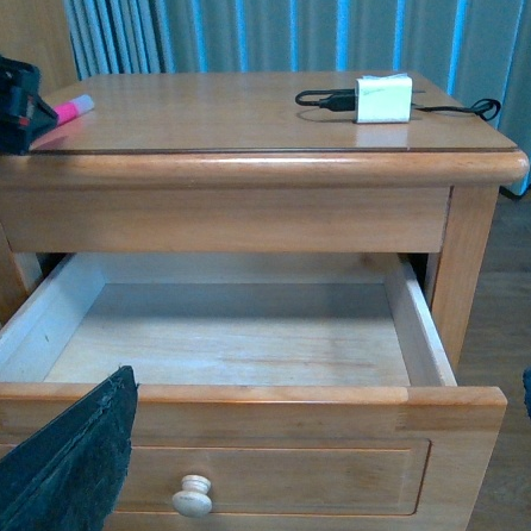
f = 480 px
Out of the drawer at (199, 395) and the white charger at (385, 97), which is closer to the end effector?
The drawer.
From where this photo was taken, how far away is the round knob at (192, 495)? (Unit: cm)
~28.6 centimeters.
Identify whether the round knob at (192, 495) is left or right of the gripper in the image.
Left.
